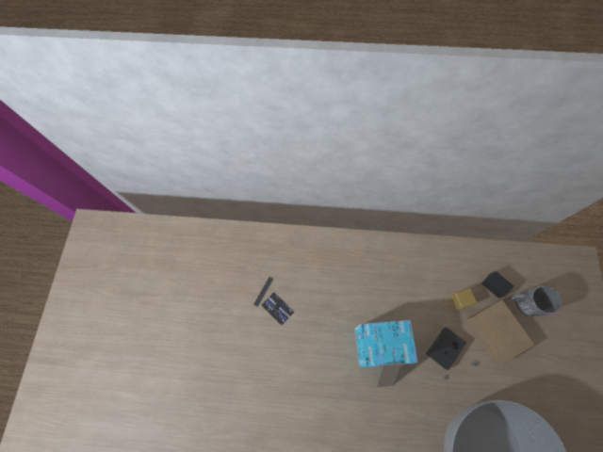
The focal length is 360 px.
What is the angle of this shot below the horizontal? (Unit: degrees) 70 deg.
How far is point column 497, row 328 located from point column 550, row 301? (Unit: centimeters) 17.1 centimeters.
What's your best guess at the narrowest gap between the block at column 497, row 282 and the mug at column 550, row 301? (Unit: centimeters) 1.3 centimeters.
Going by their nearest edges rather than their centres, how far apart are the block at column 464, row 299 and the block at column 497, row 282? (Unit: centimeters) 5.5 centimeters.
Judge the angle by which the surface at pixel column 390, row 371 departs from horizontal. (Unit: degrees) 68 deg.
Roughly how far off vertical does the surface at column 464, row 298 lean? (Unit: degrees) 89 deg.
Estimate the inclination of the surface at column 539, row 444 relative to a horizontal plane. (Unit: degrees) 76 deg.
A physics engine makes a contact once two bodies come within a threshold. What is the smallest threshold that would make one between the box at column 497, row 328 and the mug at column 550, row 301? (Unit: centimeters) 3.0 centimeters.
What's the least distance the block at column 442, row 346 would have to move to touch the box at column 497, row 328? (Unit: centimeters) 4.5 centimeters.
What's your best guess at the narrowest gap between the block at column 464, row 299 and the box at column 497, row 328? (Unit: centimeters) 2.4 centimeters.
